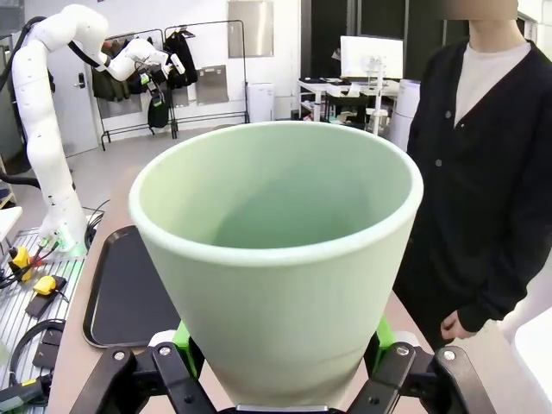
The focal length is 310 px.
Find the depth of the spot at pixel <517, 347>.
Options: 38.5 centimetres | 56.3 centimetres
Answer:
38.5 centimetres
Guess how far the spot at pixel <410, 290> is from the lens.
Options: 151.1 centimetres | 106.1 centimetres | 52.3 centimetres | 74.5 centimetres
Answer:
74.5 centimetres
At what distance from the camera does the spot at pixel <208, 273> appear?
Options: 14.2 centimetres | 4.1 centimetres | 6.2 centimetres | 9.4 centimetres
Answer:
6.2 centimetres
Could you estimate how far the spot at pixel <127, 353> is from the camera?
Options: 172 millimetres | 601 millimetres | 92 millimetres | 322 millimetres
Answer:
92 millimetres
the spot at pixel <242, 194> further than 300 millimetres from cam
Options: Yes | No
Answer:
No
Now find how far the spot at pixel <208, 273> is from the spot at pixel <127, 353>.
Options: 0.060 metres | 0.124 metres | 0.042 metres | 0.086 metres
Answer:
0.060 metres
